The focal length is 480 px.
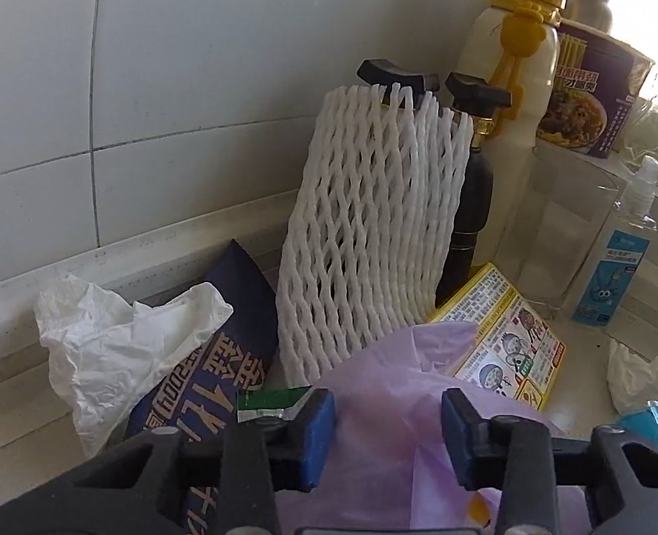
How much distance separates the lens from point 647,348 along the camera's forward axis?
0.844 feet

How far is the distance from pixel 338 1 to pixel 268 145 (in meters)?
0.09

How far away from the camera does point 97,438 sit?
139mm

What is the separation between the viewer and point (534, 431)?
7.9cm

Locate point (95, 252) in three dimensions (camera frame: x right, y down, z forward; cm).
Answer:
(-10.6, -0.7, 18.8)

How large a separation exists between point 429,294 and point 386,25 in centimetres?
15.9

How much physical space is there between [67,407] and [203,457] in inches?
5.46

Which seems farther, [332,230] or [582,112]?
[582,112]

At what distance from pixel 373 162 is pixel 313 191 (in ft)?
0.10

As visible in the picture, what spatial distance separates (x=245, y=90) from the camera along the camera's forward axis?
0.21m

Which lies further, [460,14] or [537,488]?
[460,14]

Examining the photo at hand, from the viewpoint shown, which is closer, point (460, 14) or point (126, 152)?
point (126, 152)

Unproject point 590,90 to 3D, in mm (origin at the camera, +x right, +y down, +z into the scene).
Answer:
(185, -131, 274)

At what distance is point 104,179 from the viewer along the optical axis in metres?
0.18

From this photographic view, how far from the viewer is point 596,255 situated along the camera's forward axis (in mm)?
252

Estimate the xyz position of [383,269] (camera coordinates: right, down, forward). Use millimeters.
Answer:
(26, 1, 217)

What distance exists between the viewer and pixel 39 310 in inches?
6.18

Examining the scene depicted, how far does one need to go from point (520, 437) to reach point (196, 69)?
0.19m

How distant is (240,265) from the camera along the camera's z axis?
0.753 feet

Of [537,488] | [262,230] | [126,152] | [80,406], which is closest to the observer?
[537,488]

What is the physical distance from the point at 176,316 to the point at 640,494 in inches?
6.22

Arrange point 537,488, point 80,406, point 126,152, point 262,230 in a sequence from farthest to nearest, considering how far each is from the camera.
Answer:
point 262,230
point 126,152
point 80,406
point 537,488

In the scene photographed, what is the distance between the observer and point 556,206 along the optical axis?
289 mm
